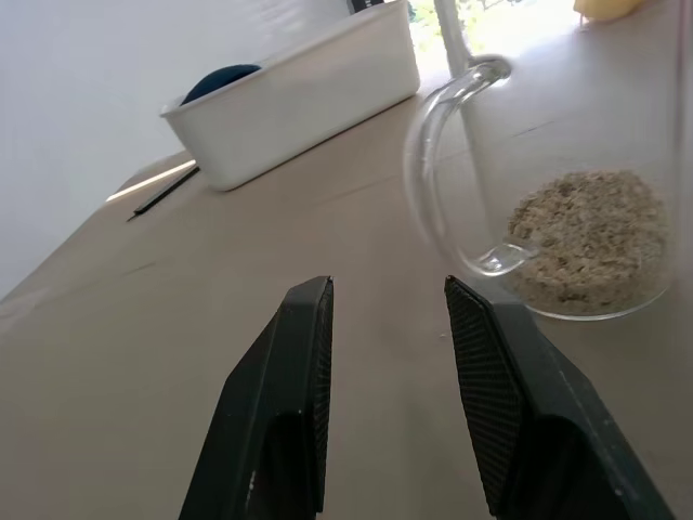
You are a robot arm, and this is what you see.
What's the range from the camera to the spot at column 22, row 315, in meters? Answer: 0.35 meters
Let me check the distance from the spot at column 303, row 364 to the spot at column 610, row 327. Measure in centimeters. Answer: 11 centimeters
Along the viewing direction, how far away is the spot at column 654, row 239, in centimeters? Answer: 13 centimeters
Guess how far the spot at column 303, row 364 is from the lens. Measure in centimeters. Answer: 7 centimeters
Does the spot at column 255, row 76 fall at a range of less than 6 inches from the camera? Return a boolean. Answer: false
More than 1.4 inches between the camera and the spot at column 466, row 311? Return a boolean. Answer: true
